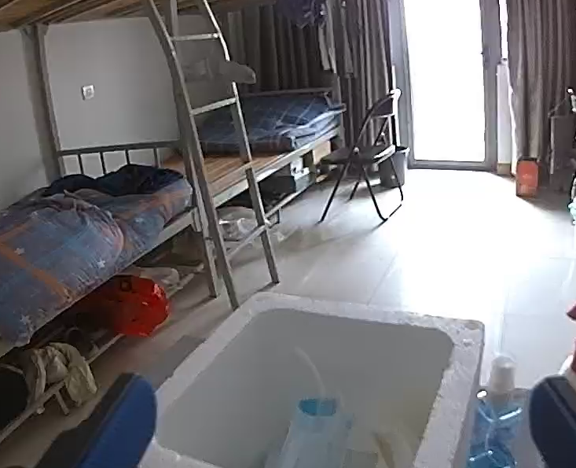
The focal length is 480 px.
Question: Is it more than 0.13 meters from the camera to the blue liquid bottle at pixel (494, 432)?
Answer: yes

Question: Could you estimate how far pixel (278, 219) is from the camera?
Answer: 2.97 meters

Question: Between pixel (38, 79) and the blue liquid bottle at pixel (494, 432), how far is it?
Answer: 2.58 meters

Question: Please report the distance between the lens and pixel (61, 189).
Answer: 2.04 meters

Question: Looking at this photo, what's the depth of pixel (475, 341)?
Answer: 0.26 meters

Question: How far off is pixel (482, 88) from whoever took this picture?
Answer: 3.29 meters

